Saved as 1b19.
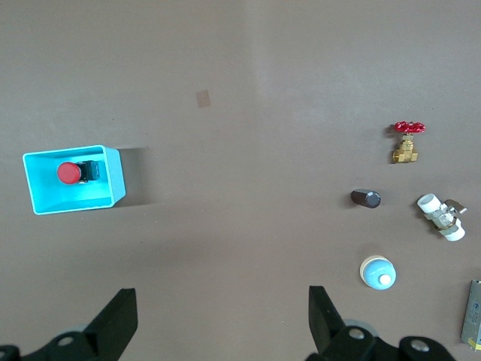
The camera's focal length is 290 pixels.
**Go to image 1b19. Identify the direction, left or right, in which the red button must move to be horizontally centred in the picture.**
Right

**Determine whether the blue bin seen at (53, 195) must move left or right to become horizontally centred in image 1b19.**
Right

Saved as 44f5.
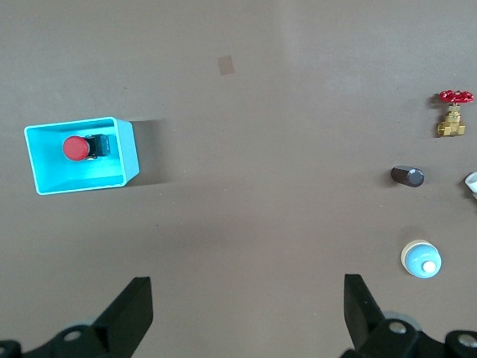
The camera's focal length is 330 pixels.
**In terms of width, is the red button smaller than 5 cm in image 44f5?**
Yes

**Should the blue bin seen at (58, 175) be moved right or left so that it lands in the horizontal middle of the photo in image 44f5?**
Right

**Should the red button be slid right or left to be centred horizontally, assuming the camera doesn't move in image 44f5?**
Right

